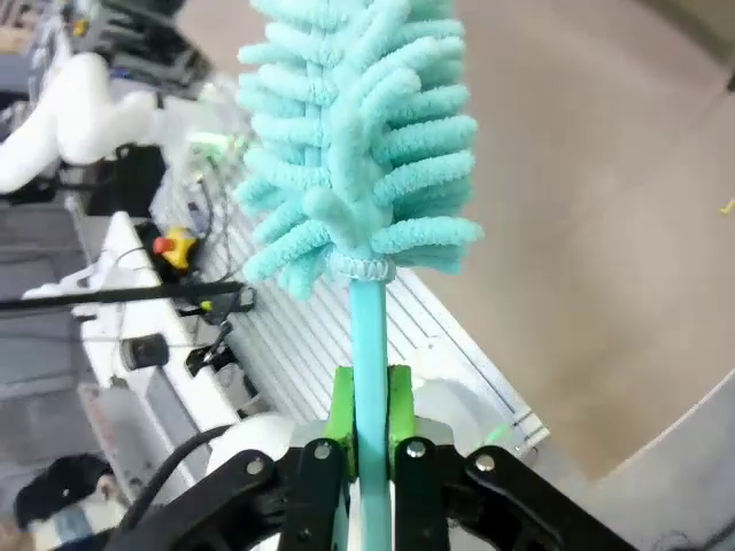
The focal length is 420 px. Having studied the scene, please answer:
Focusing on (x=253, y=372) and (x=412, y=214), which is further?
(x=253, y=372)

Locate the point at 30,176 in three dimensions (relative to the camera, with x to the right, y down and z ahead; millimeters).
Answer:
(-717, -228, 654)

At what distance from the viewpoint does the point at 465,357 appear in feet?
2.074

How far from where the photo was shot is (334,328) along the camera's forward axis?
75.6 cm

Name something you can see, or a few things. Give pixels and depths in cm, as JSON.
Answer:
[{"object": "teal fluffy duster", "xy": [350, 150], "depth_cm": 9.6}]

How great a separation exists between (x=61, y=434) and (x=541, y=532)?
3.854 m

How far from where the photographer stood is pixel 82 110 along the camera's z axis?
0.589 meters

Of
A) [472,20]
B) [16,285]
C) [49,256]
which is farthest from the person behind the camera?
[49,256]

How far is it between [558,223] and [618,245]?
7.1 cm

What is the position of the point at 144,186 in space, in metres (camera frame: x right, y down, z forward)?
(-1.246, -0.540, 2.044)

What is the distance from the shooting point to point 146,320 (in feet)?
3.106

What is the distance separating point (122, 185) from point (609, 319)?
228.8cm

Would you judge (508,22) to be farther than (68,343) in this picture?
No

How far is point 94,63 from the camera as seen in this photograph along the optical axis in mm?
617

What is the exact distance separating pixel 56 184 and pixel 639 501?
345.4 cm

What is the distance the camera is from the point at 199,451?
2.797 feet

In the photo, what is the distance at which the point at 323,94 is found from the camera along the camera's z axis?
0.332 feet

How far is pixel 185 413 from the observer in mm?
872
